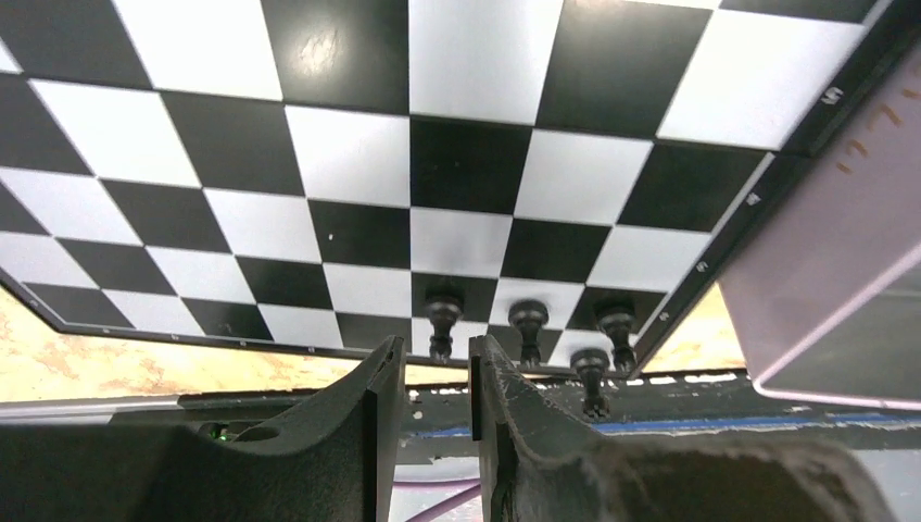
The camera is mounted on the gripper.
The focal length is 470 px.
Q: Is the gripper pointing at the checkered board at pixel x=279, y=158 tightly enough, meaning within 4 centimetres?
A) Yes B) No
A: B
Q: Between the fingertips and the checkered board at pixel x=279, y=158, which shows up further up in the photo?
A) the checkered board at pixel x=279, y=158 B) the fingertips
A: A
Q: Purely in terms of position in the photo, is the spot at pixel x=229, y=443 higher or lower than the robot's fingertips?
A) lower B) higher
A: A
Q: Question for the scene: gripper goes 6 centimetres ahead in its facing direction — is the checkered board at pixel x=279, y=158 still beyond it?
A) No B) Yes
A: A
